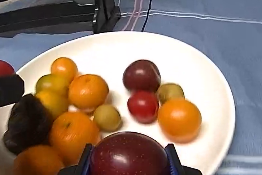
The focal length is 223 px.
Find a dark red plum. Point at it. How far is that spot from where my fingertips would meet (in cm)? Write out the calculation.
Where the fingertips would meet: pixel (132, 155), depth ≈ 12.9 cm
Dark red plum: pixel (128, 169), depth ≈ 9.1 cm
Forward = object depth − fingertip depth = 9.1 − 12.9 = -3.8 cm
Right of the fingertips ≈ -0.2 cm
Down from the fingertips ≈ -0.4 cm
Straight-line distance = √(forward² + right² + down²) = √((-3.8)² + (-0.2)² + (-0.4)²) = 3.8 cm
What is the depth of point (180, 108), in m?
0.181
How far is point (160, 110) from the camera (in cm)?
19.2
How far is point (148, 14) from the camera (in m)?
0.418
